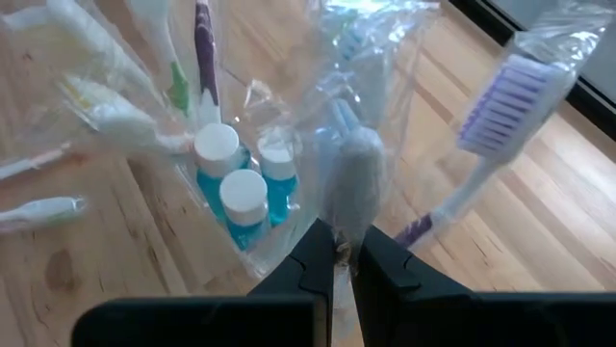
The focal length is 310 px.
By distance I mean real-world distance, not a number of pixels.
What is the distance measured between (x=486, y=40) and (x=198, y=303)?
1.376ft

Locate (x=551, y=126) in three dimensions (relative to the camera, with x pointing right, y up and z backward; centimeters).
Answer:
(23.7, 4.6, -30.9)

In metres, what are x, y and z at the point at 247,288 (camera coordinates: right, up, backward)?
(-0.046, -0.080, -0.215)

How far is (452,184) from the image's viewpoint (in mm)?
269

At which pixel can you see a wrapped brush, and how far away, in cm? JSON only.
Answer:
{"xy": [351, 173], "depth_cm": 7.7}

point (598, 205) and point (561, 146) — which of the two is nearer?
point (598, 205)

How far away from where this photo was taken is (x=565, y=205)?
270 millimetres

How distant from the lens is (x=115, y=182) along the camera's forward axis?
9.37 inches

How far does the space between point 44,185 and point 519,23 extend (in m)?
0.49

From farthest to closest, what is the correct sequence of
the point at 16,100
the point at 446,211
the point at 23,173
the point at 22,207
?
the point at 16,100, the point at 23,173, the point at 22,207, the point at 446,211

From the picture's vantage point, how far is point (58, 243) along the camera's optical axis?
214 mm

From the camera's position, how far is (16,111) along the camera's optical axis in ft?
0.84

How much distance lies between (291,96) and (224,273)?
16.5 centimetres

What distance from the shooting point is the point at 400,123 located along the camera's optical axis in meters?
0.29

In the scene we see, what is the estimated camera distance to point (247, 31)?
12.76 inches

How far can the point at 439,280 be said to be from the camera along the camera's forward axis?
6.2 cm

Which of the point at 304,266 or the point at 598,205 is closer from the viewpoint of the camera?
the point at 304,266

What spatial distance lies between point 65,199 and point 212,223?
0.331 ft

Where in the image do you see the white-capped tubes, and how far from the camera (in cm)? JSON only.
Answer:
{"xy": [241, 188], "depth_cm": 14.6}
